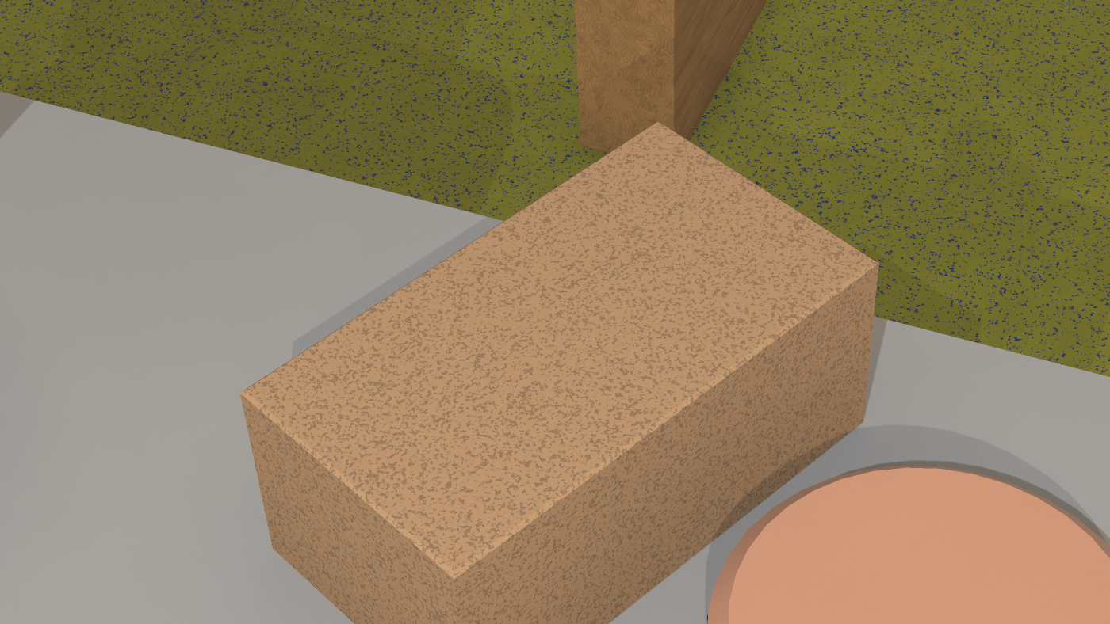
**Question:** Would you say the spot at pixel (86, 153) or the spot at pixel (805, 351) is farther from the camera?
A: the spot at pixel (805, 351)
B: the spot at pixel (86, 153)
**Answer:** B: the spot at pixel (86, 153)

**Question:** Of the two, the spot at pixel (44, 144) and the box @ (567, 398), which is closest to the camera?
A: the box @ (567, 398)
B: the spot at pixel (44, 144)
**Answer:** A: the box @ (567, 398)

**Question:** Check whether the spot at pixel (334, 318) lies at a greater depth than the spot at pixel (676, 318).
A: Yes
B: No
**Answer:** A: Yes

